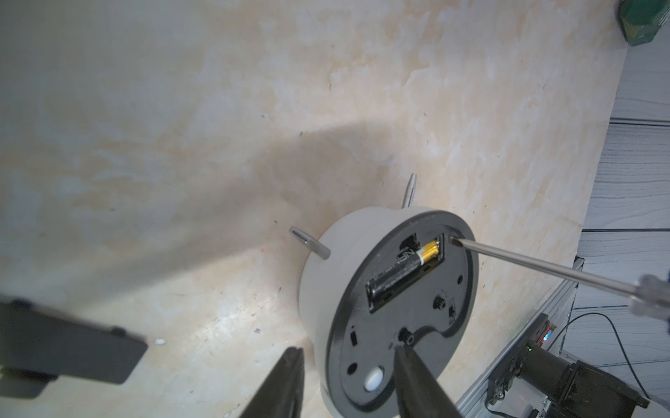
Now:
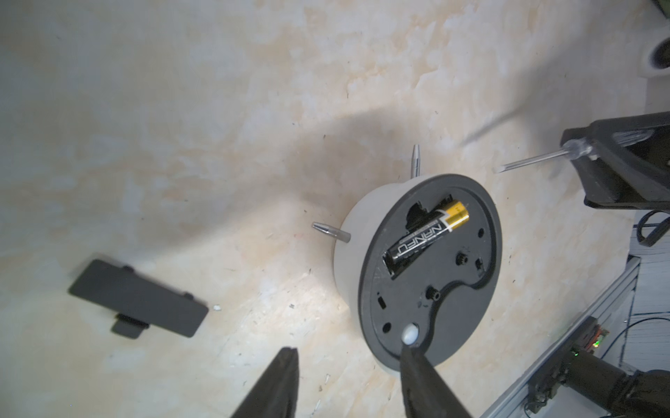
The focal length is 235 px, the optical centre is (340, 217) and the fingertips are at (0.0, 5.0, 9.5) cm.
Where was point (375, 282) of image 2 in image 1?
[353, 314]
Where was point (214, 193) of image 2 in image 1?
[154, 200]
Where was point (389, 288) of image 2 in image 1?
[364, 323]
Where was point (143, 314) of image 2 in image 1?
[47, 364]
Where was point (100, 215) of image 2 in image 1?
out of view
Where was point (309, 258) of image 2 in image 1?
[279, 275]
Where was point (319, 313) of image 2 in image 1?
[290, 335]
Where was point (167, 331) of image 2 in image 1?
[86, 380]
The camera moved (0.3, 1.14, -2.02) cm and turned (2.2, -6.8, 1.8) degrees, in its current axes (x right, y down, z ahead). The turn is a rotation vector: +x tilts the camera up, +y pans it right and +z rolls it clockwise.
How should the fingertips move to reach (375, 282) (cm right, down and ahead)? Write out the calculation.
Match in image 1: (353, 314)
Lens distortion: small
Corrected for the turn = (353, 314) rotated by (-2.2, 6.8, -1.8) degrees = (385, 325)
Parallax in y = 325 - 282 = 43 px
Pixels from centre = 325 - 217 = 108 px
Depth = (focal length * move down - pixels from centre * move ahead) / parallax = (235 * 1.14 - 108 * (-2.02)) / 43 = (267.9 - (-218.16)) / 43 = 486.06 / 43 = 11.3 cm
Right of the camera ~ 1.7 cm
Down from the camera ~ 2.9 cm
Offset = (right, down, depth) - fingertips = (1.7, 2.9, 11.3) - (0.0, 5.0, 9.5) = (1.7, -2.1, 1.8) cm
Would closing now pinch that exact spot? no
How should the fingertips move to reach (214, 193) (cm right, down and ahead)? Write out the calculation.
Match in image 1: (154, 200)
Lens distortion: small
Corrected for the turn = (154, 200) rotated by (-2.2, 6.8, -1.8) degrees = (196, 215)
Parallax in y = 215 - 193 = 22 px
Pixels from centre = 215 - 217 = -2 px
Depth = (focal length * move down - pixels from centre * move ahead) / parallax = (235 * 1.14 - (-2) * (-2.02)) / 22 = (267.9 - 4.04) / 22 = 263.86 / 22 = 12.0 cm
Right of the camera = (x - centre x) * depth / focal length = (214 - 340) * 12.0 / 235 = -6.4 cm
Down from the camera = (y - centre y) * depth / focal length = (193 - 217) * 12.0 / 235 = -1.2 cm
Offset = (right, down, depth) - fingertips = (-6.4, -1.2, 12.0) - (0.0, 5.0, 9.5) = (-6.4, -6.2, 2.5) cm
Would closing now pinch that exact spot? no
